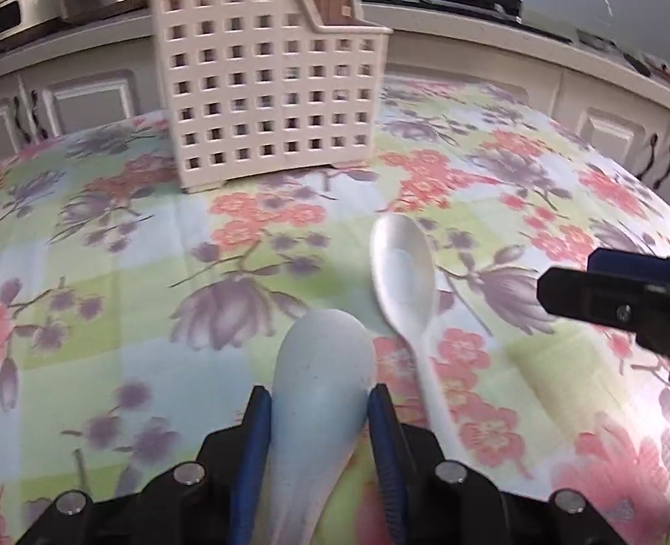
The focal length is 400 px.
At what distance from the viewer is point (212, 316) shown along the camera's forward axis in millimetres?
184

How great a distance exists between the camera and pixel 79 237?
0.740 feet

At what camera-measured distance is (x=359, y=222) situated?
0.798 ft

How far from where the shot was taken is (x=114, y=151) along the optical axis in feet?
1.045

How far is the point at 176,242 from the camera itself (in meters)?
0.223

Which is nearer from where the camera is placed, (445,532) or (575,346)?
(445,532)

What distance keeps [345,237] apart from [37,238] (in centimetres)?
21.4

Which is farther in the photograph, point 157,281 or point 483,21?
point 483,21

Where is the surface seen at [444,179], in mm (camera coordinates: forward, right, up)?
(294, 84, 71)

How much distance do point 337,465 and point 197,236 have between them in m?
0.161

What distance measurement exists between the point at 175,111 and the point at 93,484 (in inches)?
8.09

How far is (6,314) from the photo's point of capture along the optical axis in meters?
0.174

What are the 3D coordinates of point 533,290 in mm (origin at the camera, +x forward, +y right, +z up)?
(210, 114, -9)

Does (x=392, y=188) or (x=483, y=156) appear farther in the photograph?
(x=483, y=156)

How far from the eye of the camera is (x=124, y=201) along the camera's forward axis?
0.256 m

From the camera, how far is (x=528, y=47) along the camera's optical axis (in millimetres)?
543

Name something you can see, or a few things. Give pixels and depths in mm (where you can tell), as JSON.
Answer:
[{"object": "rice cooker", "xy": [23, 15]}, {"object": "white perforated utensil basket", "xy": [268, 80], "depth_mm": 228}, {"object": "pale blue-white ceramic spoon", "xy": [315, 385], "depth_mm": 123}]

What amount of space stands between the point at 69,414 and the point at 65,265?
0.355ft
